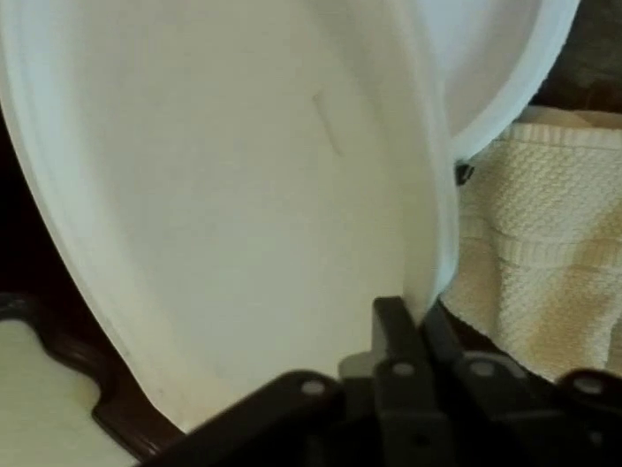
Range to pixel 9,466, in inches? 16.7in
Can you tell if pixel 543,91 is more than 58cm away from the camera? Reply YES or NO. NO
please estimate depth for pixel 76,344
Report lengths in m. 0.484m
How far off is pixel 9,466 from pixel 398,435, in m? 0.412m
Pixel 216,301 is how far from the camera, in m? 0.235m
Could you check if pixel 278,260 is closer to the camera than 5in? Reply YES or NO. NO
